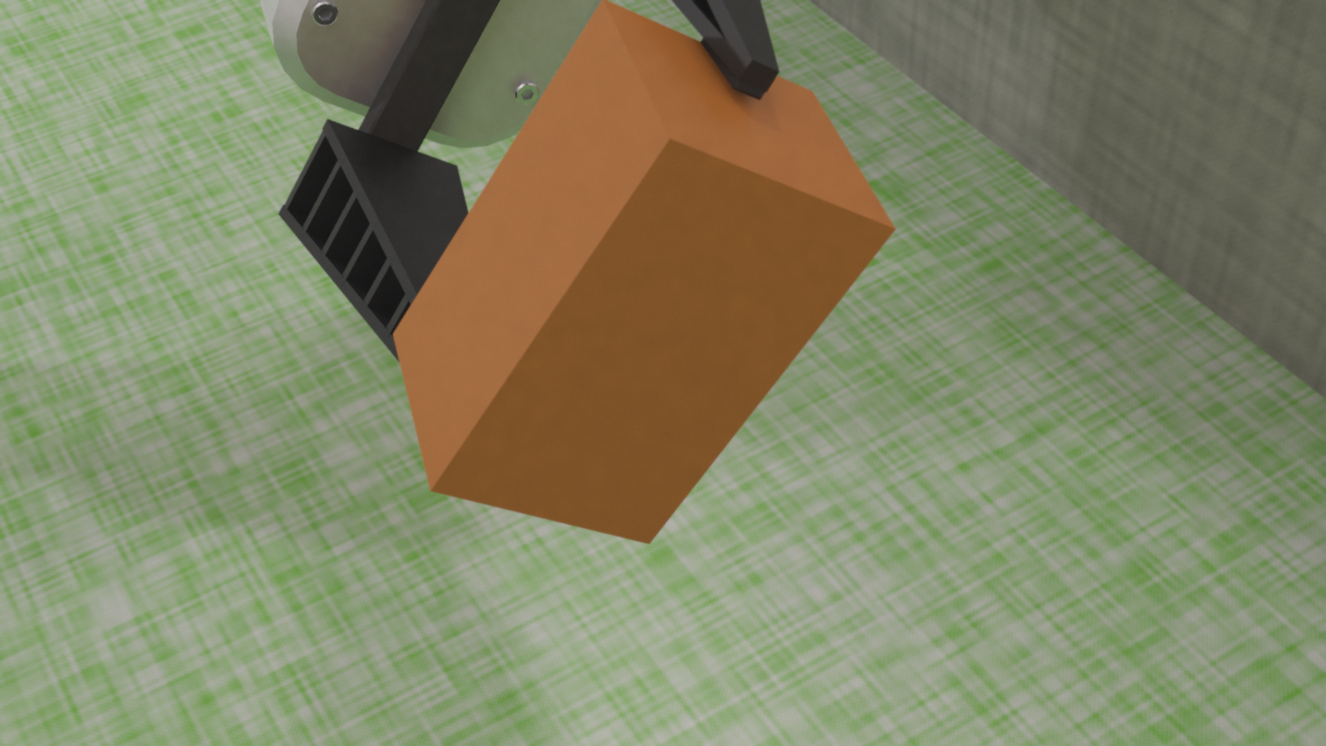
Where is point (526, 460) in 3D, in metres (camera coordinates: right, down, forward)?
(-0.019, 0.012, 0.244)

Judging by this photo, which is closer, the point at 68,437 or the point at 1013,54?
the point at 68,437

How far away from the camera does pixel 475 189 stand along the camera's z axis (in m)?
0.592

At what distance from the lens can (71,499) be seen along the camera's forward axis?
49.6 centimetres

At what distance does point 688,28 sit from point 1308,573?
1.037ft

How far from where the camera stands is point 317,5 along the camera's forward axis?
321mm

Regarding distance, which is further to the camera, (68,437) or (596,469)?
(68,437)

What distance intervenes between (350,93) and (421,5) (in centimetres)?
2.3

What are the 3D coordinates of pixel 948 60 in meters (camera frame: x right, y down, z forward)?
(0.101, -0.110, 0.605)

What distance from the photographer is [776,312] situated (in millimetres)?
238

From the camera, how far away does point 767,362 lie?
0.800 ft

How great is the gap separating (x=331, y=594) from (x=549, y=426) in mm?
245

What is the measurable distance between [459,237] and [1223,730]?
0.869ft

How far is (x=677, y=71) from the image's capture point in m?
0.233

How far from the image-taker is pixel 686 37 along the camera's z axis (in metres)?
0.245

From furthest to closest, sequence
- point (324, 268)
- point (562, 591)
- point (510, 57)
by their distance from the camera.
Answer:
point (562, 591) > point (510, 57) > point (324, 268)

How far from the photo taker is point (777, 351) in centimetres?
24.3

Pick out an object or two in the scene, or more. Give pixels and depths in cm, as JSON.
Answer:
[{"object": "block", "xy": [631, 282], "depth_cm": 22.7}]
